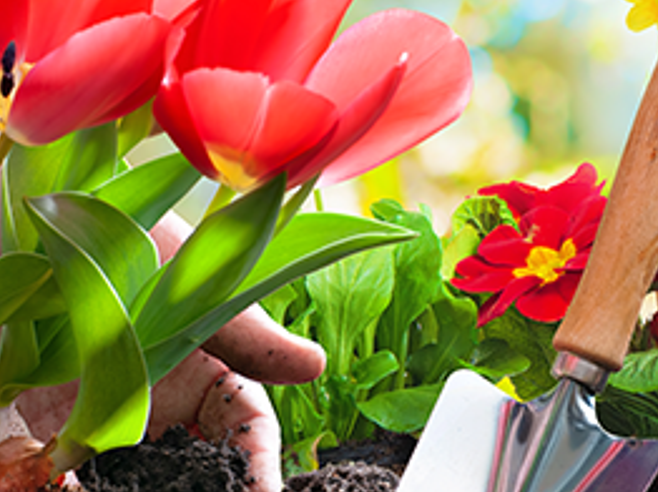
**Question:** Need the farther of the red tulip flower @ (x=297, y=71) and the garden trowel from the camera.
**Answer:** The garden trowel.

